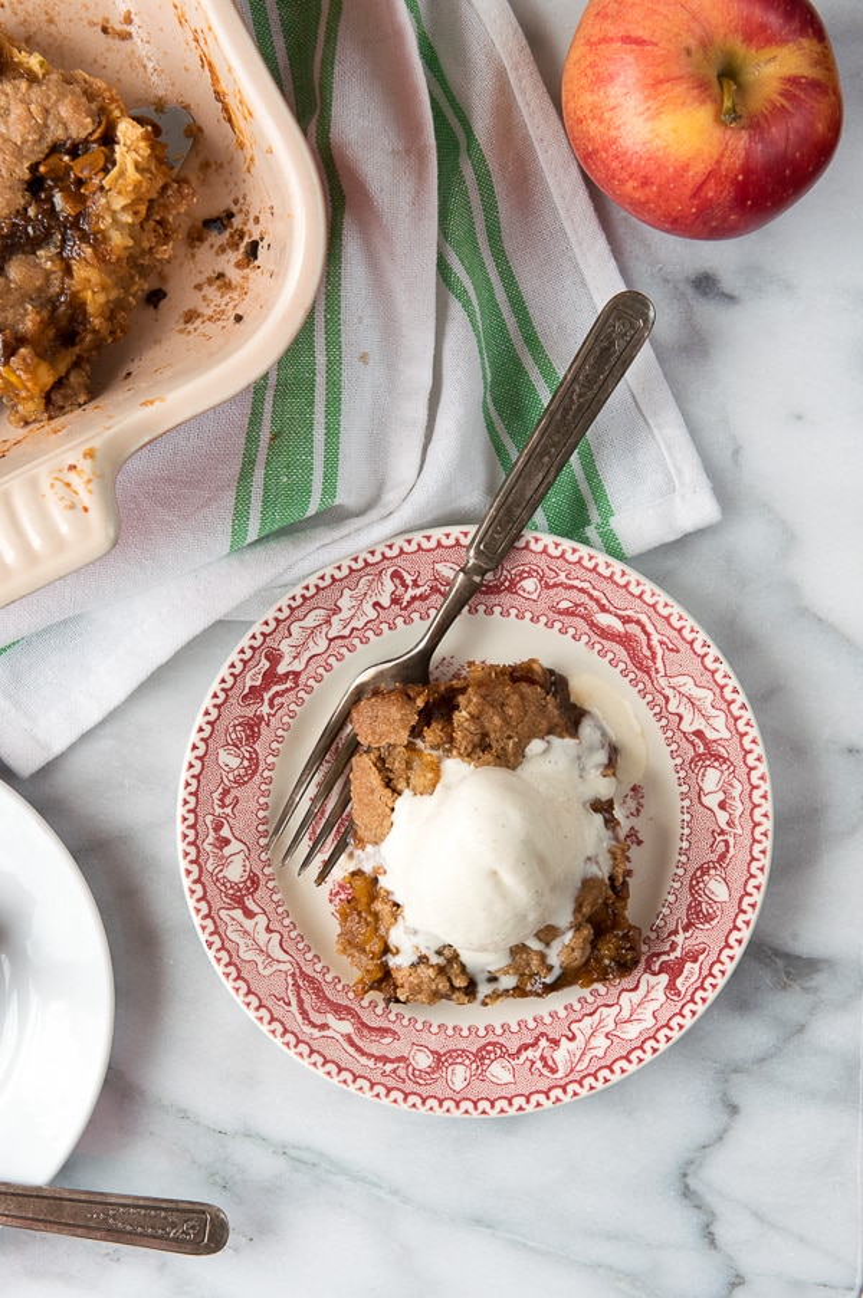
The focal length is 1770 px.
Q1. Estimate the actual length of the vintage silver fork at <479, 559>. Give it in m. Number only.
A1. 0.181

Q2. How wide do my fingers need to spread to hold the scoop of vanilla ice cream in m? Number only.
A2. 0.054

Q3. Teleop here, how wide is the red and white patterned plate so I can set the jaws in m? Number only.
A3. 0.162

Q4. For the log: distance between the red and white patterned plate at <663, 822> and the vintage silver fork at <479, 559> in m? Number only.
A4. 0.090

